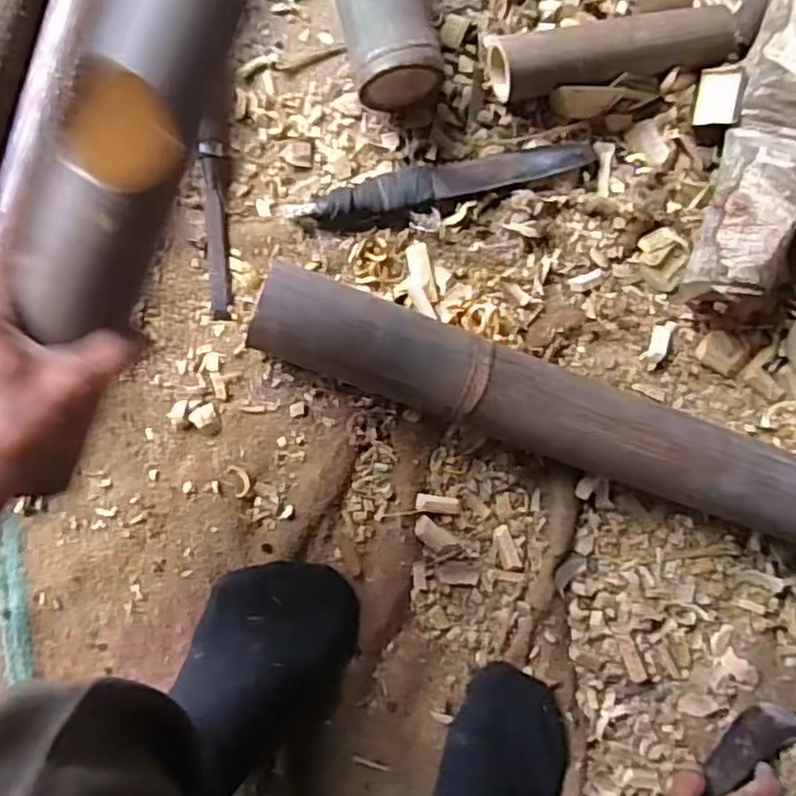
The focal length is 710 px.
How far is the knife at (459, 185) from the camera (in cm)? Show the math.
Edges: (287, 217), (590, 145)
Physical size across the view ≈ 27.7 cm
Size in pixels = sqrt((590 - 287)^2 + (217 - 145)^2) = 311 px
Distance = focal length * physical size / size in pixels = 710 * 27.7 / 311 = 63.2 cm
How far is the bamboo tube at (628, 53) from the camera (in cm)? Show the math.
Edges: (486, 72), (735, 33)
Physical size across the view ≈ 22.8 cm
Size in pixels = sqrt((735 - 486)^2 + (72 - 33)^2) = 252 px
Distance = focal length * physical size / size in pixels = 710 * 22.8 / 252 = 64.2 cm
